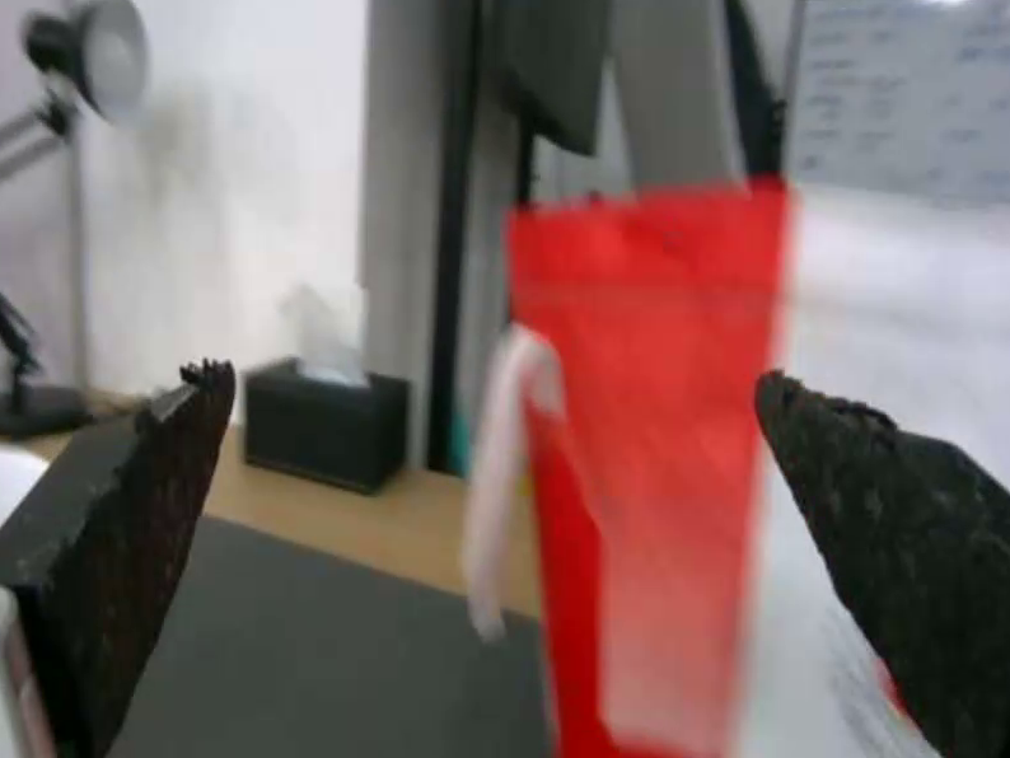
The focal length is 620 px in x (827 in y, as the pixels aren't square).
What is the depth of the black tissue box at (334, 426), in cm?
82.5
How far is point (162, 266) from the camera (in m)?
1.010
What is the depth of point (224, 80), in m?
0.927
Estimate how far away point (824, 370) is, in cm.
17.2
